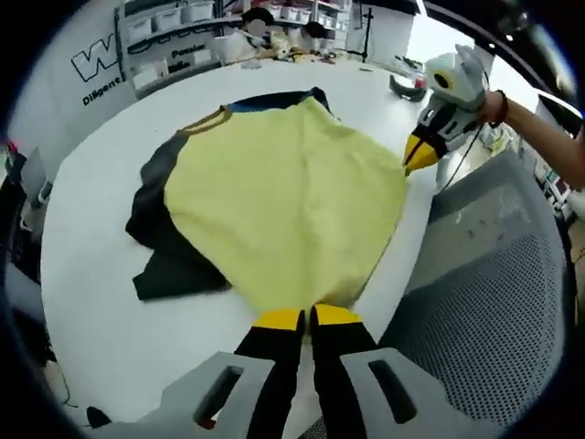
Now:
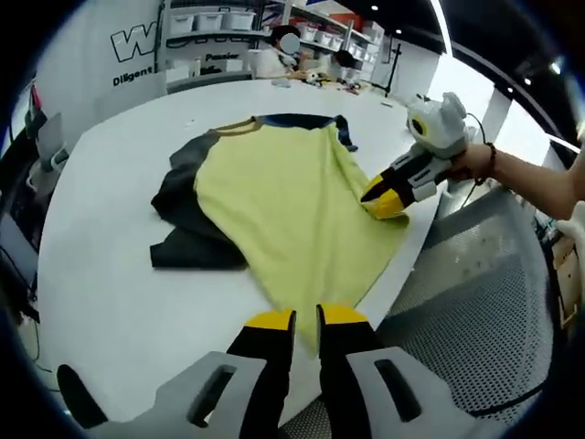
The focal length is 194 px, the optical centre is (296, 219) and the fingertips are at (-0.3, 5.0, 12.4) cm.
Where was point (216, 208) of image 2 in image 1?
[189, 220]
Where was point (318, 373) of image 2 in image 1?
[313, 374]
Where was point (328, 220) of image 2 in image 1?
[315, 207]
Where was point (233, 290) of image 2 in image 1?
[219, 311]
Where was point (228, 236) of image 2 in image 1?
[203, 253]
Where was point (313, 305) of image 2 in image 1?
[308, 306]
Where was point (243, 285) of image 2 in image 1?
[227, 304]
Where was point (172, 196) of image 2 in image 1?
[147, 217]
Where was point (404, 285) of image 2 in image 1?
[416, 263]
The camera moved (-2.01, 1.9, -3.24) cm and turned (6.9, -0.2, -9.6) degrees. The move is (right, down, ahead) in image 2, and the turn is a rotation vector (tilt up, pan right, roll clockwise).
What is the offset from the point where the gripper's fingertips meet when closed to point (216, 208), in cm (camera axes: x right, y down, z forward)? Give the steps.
Same point in image 1: (189, 220)
Lens distortion: too large to triangulate
Estimated depth ≈ 22.9 cm
Right of the camera ≈ -10.1 cm
Down from the camera ≈ -1.4 cm
From the fingertips = (right, down, depth) − fingertips = (-10.1, -1.4, 22.9) − (-0.3, 5.0, 12.4) = (-9.8, -6.4, 10.5) cm
If I closed now, would that point be between the fingertips? no
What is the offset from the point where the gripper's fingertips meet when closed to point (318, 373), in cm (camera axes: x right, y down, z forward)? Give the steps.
Same point in image 1: (313, 374)
Lens distortion: too large to triangulate
Estimated depth ≈ 13.0 cm
Right of the camera ≈ 1.9 cm
Down from the camera ≈ 13.6 cm
From the fingertips = (right, down, depth) − fingertips = (1.9, 13.6, 13.0) − (-0.3, 5.0, 12.4) = (2.2, 8.6, 0.6) cm
If I closed now, would that point be between the fingertips? no
